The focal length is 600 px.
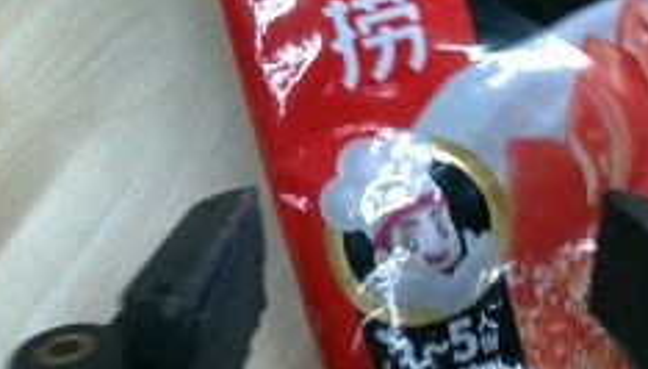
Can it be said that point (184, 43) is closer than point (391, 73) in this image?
No

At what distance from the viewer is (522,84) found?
129 mm

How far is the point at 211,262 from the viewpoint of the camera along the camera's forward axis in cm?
7.9

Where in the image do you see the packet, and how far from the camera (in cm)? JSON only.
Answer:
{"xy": [566, 112], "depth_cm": 12.8}

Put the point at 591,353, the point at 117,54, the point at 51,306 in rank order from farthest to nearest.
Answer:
the point at 117,54, the point at 51,306, the point at 591,353

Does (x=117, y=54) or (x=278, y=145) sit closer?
(x=278, y=145)

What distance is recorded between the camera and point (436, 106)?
0.128m

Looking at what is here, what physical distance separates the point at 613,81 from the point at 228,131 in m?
0.098

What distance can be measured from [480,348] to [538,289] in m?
0.018

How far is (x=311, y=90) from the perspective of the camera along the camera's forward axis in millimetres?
131

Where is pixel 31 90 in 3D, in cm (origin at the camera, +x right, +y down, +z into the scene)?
(-7.7, -2.5, 16.7)

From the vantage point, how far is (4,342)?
0.477 feet

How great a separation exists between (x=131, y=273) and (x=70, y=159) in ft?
0.114

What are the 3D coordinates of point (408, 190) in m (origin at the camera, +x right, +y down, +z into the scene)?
(0.018, 0.001, 0.127)

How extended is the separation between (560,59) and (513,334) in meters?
0.061

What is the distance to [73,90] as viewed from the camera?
168 millimetres

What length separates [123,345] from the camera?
0.069 m

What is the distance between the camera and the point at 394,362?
4.91 inches
